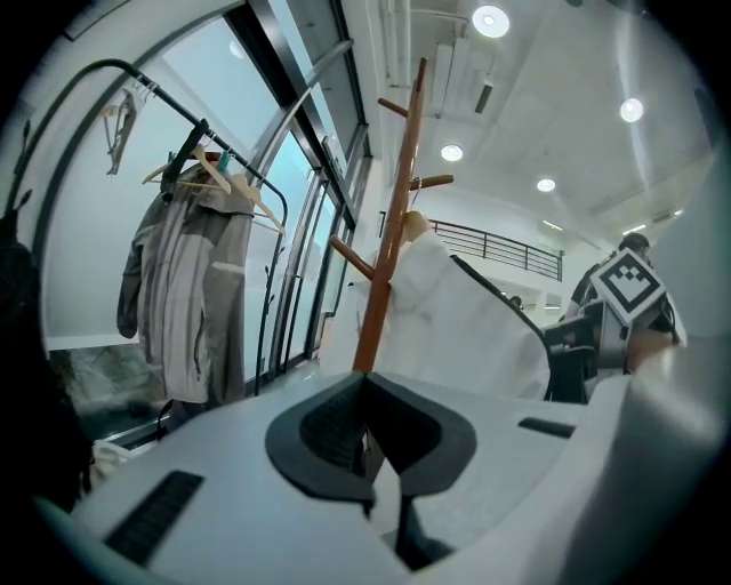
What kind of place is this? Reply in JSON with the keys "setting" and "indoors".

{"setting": "bright room with tall windows, a high white ceiling and a railed upper level", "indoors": true}

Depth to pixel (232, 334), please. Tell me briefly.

Roughly 0.45 metres from the viewpoint.

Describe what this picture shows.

A fisheye view past a grey and black gripper shows a wooden coat stand, a grey jacket hanging on a black clothes rail by the windows, and a person holding or near a device with a black-and-white square marker.

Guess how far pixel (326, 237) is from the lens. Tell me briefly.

Maybe 2.35 metres.

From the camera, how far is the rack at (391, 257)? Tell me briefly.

Depth: 0.26 metres.

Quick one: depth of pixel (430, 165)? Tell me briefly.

Approximately 4.05 metres.

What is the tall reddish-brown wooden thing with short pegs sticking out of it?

A wooden coat stand

